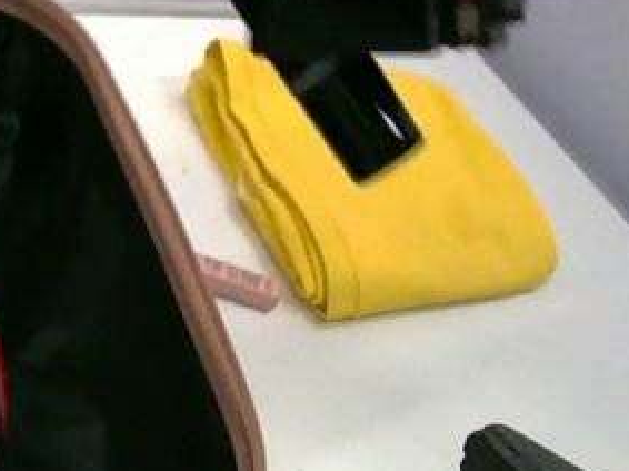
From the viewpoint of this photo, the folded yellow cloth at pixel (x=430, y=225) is 0.70m away.
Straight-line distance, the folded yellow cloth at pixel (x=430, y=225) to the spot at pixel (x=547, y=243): 0.11m.
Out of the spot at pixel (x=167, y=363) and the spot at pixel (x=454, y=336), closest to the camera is the spot at pixel (x=167, y=363).
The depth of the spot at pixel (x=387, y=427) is 0.56m.
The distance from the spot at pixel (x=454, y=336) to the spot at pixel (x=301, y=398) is 0.16m.
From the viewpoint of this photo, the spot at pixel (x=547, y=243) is 0.74m away.
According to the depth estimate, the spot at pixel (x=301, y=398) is 0.55m from the camera.
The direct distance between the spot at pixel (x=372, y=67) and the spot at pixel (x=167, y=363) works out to 0.18m.
